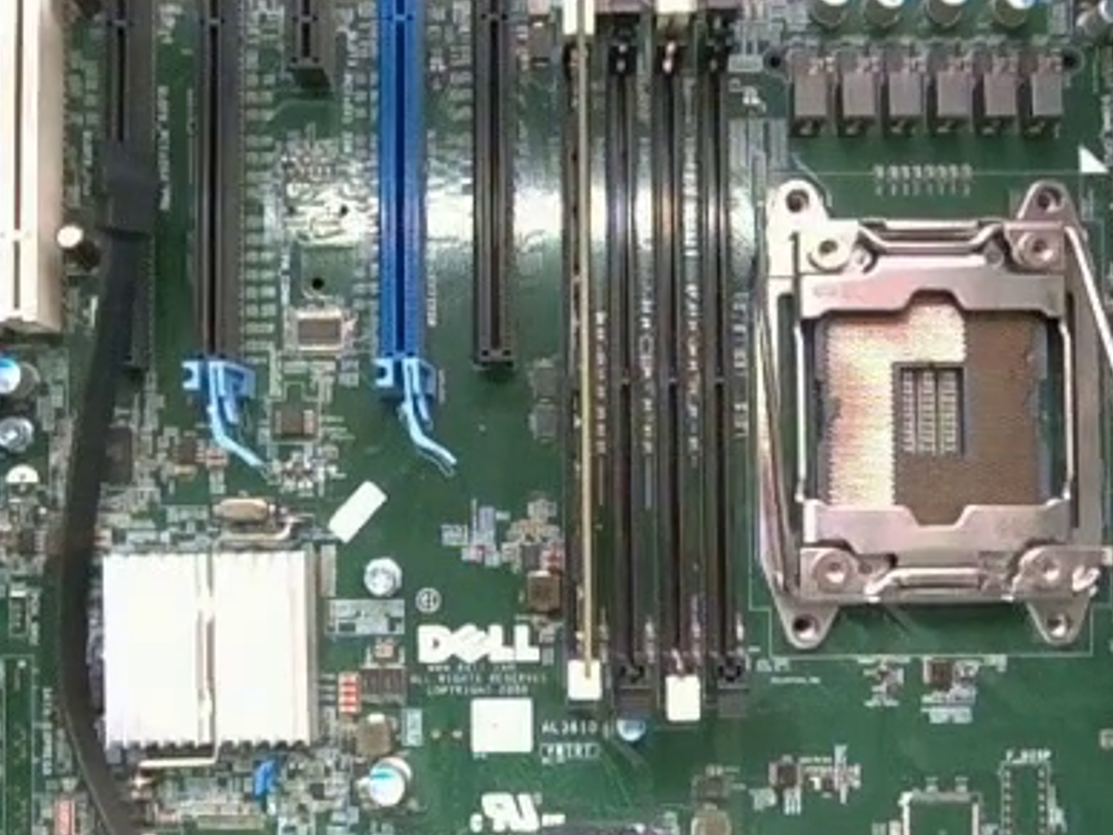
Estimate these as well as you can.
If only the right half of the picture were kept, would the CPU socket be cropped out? no
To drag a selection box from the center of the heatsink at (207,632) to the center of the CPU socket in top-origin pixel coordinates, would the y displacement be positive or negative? negative
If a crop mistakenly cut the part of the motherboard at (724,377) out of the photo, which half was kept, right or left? left
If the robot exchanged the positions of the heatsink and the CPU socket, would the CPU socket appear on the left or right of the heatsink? left
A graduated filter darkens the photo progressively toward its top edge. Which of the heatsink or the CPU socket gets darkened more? the CPU socket
